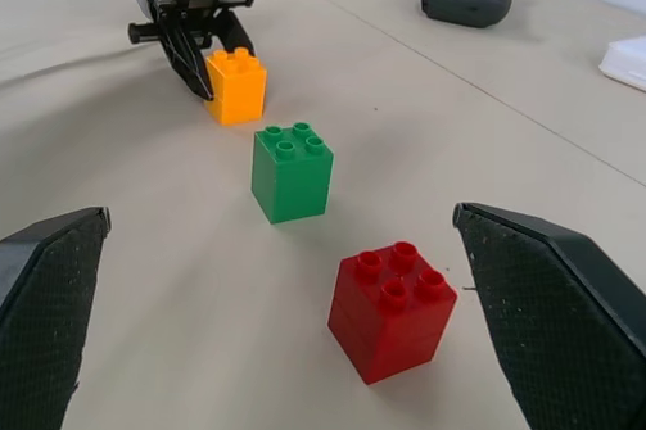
How wide is the orange-yellow cube at (238, 73), for grasping purposes?
~35 mm

The green cube at (292, 162) — how wide is it in reality?
~42 mm

What does the orange-yellow cube at (238, 73) measure lengthwise?
~49 mm

